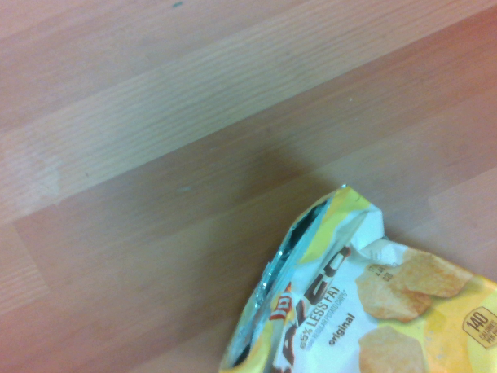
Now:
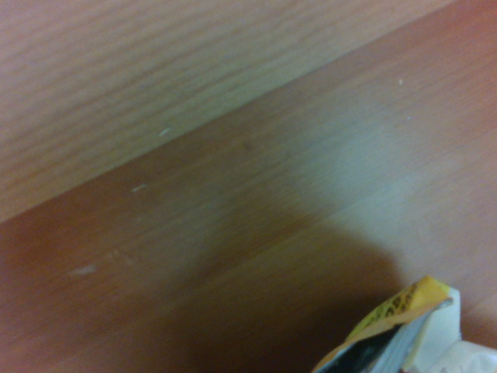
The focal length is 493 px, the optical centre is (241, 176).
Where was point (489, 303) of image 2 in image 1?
[414, 231]
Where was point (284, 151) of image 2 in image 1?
[287, 133]
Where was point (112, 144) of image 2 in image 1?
[202, 126]
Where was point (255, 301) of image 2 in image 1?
[271, 215]
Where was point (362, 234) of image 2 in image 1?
[332, 182]
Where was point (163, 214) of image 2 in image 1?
[224, 163]
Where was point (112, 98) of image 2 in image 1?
[203, 104]
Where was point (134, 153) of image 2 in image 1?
[212, 131]
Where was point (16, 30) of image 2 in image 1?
[163, 72]
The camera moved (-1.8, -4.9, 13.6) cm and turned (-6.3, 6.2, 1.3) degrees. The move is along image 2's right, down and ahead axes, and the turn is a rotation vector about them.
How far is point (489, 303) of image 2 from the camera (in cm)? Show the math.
Match in image 1: (414, 231)
Lens distortion: small
With the camera's turn undone = (414, 231) rotated by (6.3, -6.2, -1.3) degrees = (356, 172)
Disparity in x = 356 - 489 = -133 px
Pixels from centre = 356 - 241 = 115 px
Depth = (focal length * move right - pixels from centre * move ahead) / disparity = (493 * (-1.8) - 115 * 13.6) / (-133) = (-887.4 - 1564) / (-133) = -2451.4 / (-133) = 18.4 cm
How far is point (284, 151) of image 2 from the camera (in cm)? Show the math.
Match in image 1: (287, 133)
Lens distortion: small
With the camera's turn undone = (287, 133) rotated by (6.3, -6.2, -1.3) degrees = (232, 77)
Disparity in y = 77 - 151 = -74 px
Pixels from centre = 77 - 176 = -99 px
Depth = (focal length * move down - pixels from centre * move ahead) / disparity = (493 * (-4.9) - (-99) * 13.6) / (-74) = (-2415.7 - (-1346.4)) / (-74) = -1069.3 / (-74) = 14.4 cm
